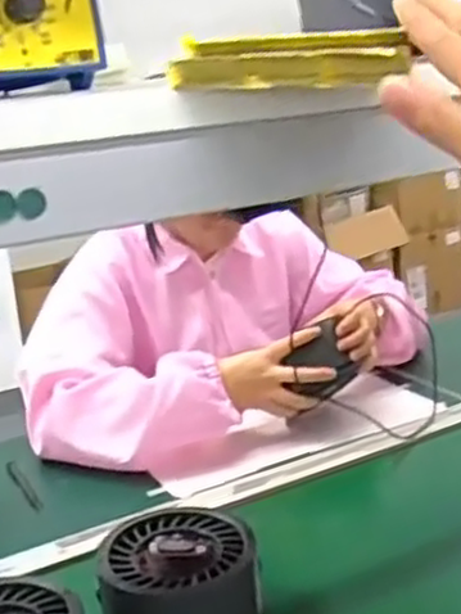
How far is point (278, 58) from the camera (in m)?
0.377
